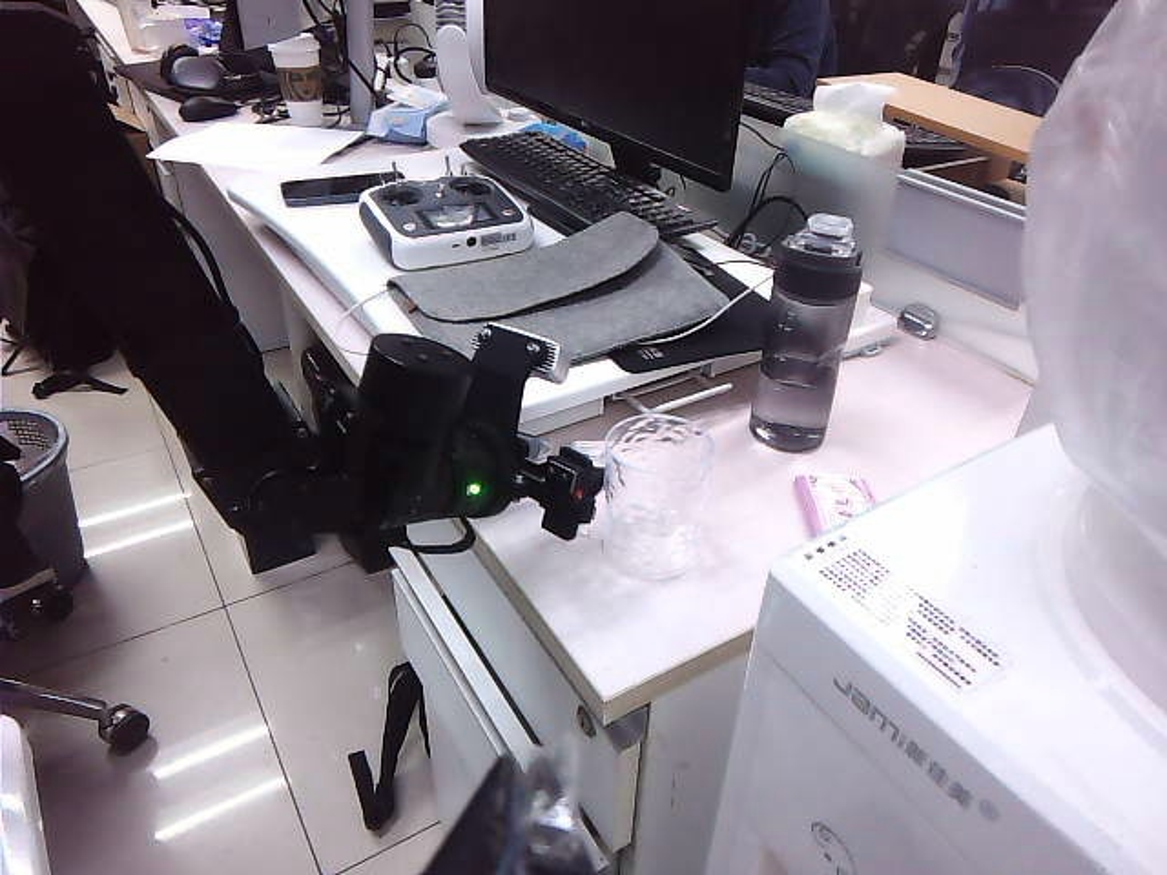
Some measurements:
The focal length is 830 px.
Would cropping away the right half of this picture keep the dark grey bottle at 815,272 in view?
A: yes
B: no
B
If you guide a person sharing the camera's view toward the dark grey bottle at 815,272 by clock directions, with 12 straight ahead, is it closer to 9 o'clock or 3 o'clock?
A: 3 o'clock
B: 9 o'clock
A
